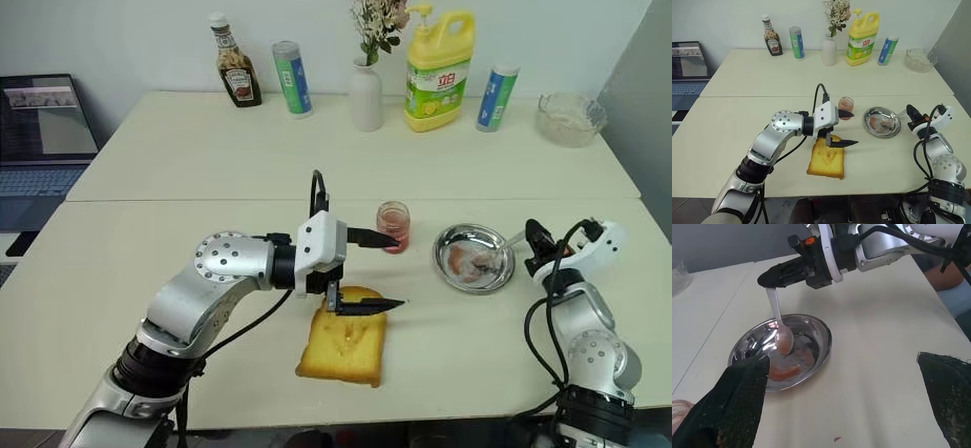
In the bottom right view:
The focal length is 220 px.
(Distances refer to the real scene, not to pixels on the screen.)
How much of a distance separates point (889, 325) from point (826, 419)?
0.524ft

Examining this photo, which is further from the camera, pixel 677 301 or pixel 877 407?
pixel 677 301

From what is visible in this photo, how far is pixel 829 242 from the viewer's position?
0.252m

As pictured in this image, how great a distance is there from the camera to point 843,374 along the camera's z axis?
25.7 cm

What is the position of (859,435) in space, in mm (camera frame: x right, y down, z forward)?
(36, 94, 200)

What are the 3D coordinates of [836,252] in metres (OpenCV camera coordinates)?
(0.018, -0.101, 0.258)

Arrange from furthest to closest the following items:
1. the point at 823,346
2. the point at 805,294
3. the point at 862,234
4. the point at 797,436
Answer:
1. the point at 805,294
2. the point at 823,346
3. the point at 862,234
4. the point at 797,436

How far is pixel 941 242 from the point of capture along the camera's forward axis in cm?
24.0

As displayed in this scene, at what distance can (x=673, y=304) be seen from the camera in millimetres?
521

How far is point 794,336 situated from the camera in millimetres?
321

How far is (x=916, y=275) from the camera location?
15.23 inches

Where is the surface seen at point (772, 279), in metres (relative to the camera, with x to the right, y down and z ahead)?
(-0.065, -0.076, 0.292)

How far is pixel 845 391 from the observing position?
239 mm

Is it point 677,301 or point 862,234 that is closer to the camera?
point 862,234

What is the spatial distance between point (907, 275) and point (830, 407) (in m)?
0.290

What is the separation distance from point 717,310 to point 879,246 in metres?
0.352

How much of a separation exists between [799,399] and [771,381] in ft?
0.164

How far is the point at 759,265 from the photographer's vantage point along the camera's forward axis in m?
0.591

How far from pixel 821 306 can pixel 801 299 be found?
0.168 ft

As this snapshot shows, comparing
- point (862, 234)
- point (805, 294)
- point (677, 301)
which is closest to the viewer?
point (862, 234)

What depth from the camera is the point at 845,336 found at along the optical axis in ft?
0.996

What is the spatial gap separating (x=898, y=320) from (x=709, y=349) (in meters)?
0.300

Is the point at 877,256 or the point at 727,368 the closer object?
the point at 727,368
